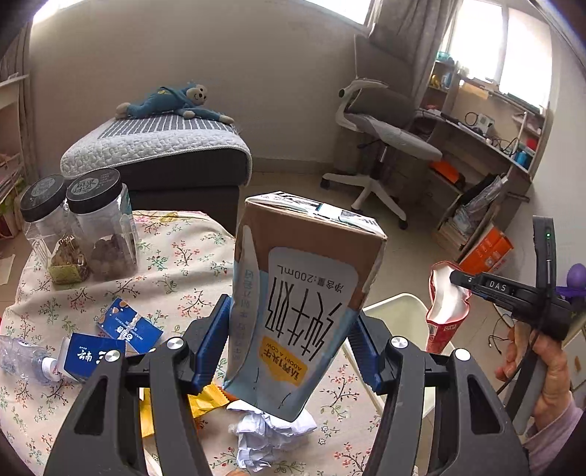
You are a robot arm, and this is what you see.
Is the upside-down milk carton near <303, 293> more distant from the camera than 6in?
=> no
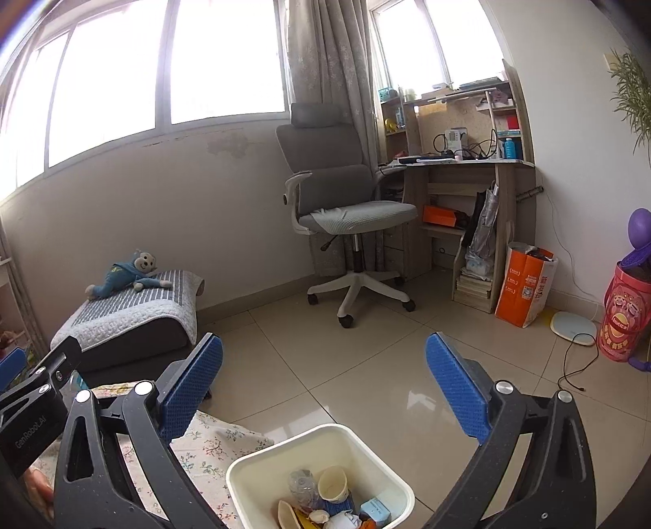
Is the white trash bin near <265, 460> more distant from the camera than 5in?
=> yes
